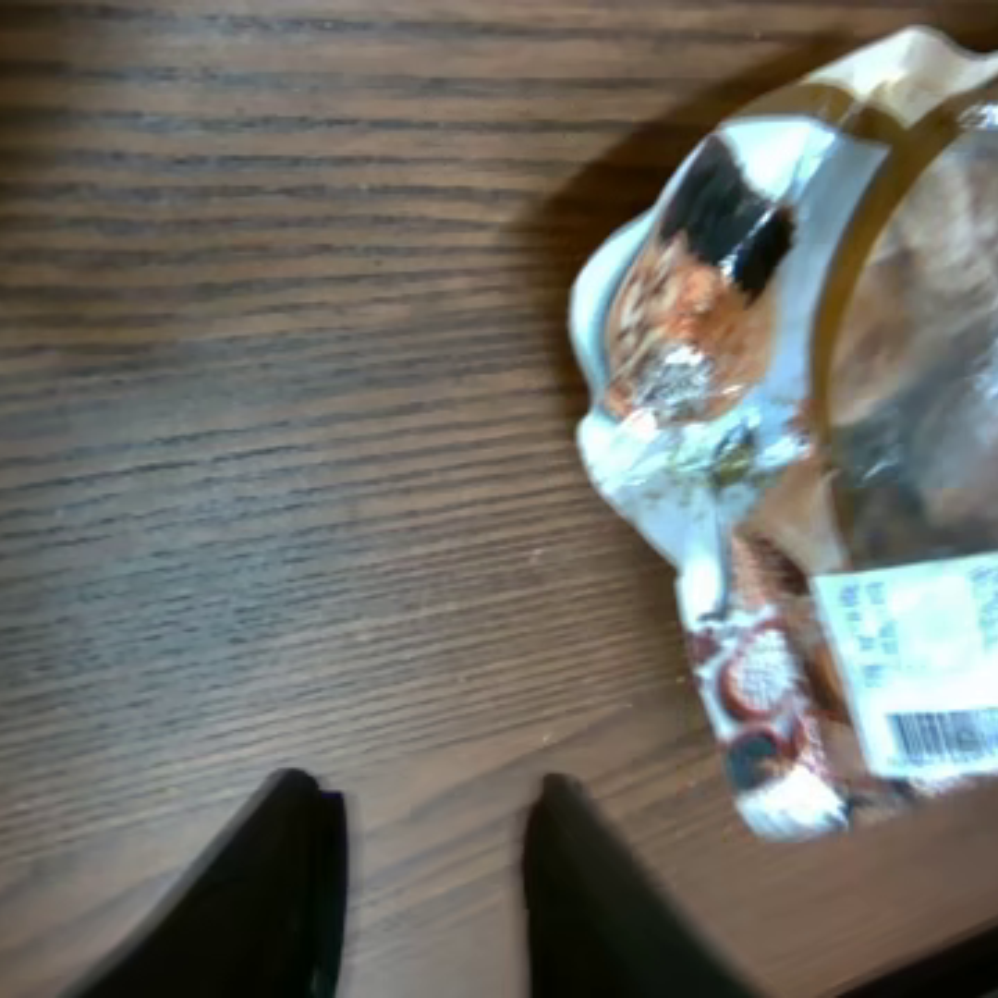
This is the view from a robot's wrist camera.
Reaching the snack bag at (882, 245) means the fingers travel 6cm to the right, 5cm up and 4cm forward.
